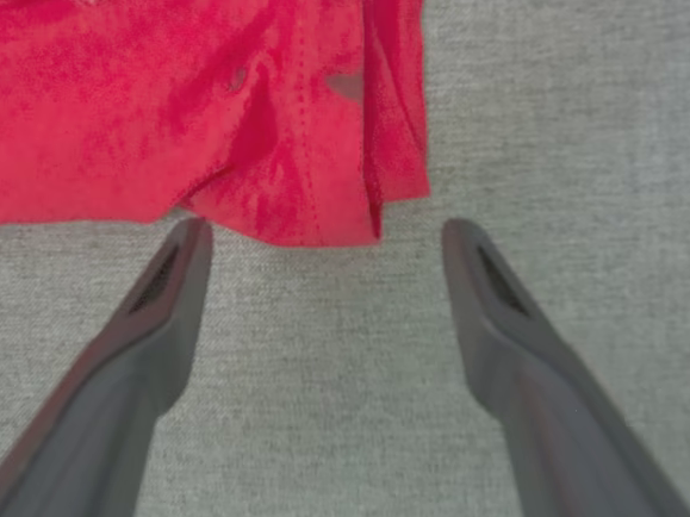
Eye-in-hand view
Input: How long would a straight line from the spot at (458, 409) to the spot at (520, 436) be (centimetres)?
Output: approximately 7.8 centimetres
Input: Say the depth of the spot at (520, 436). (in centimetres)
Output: approximately 7.8 centimetres
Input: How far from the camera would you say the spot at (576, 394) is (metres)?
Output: approximately 0.074 metres
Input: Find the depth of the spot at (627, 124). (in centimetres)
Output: approximately 14.0 centimetres
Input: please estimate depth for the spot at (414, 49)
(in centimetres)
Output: approximately 13.7 centimetres
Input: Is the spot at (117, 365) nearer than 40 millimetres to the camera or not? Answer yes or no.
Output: no
